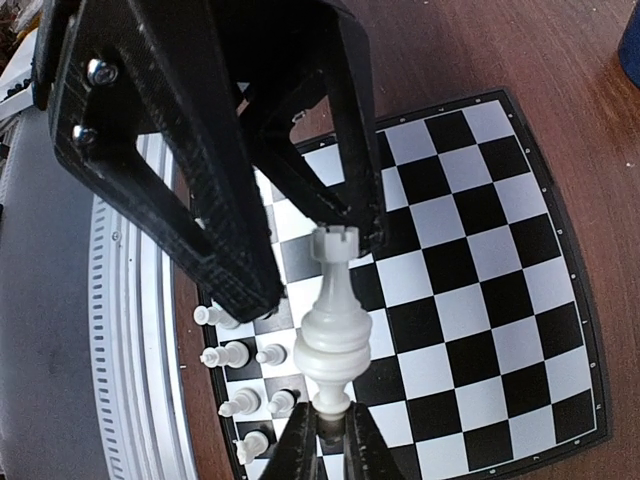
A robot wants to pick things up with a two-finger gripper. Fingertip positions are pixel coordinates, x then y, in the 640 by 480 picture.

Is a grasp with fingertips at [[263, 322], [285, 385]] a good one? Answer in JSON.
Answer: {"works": true}

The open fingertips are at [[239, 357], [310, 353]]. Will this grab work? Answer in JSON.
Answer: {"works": false, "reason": "blocked"}

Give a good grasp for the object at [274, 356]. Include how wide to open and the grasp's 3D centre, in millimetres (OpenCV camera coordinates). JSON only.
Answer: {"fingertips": [[269, 325], [277, 384]], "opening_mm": 42, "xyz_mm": [-36, 81, 223]}

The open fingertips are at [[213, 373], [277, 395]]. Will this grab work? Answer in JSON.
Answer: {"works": false, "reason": "misses"}

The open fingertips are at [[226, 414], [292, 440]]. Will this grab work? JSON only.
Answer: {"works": false, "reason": "slips"}

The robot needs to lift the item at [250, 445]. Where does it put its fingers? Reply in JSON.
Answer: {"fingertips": [[232, 454], [278, 434]]}

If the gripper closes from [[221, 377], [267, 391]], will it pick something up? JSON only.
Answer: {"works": false, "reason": "slips"}

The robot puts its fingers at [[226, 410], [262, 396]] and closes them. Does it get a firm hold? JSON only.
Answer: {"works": true}

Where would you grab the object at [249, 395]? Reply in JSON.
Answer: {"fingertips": [[233, 380], [254, 422]]}

